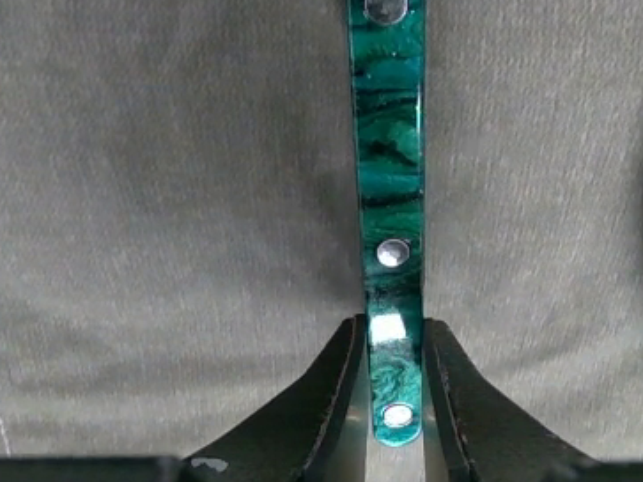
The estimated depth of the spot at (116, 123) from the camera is 0.130m.
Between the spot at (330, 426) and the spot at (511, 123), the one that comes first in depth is the spot at (330, 426).
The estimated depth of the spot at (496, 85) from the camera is 0.120m.
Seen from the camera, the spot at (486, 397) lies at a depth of 0.095m.
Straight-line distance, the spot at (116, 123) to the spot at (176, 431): 0.087m.
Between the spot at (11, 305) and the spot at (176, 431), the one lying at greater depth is the spot at (176, 431).
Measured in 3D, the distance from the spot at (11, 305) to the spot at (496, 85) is 0.112m.
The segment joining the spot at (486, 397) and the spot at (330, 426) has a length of 0.023m.
